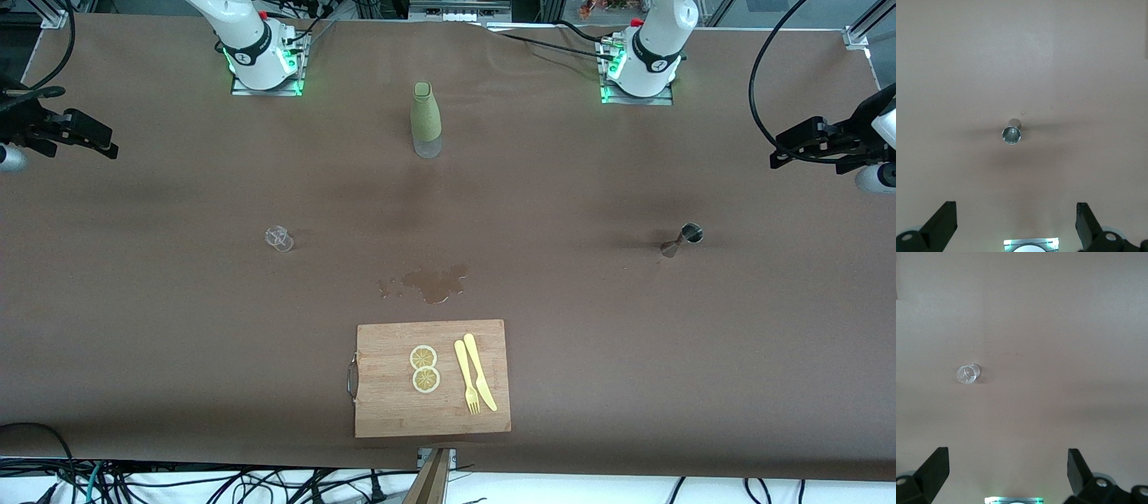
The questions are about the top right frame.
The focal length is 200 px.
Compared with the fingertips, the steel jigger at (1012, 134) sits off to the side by 4.2 cm to the left.
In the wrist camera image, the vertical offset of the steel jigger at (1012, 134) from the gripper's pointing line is 0.9 cm up.
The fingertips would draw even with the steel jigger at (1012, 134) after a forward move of 40.9 cm.
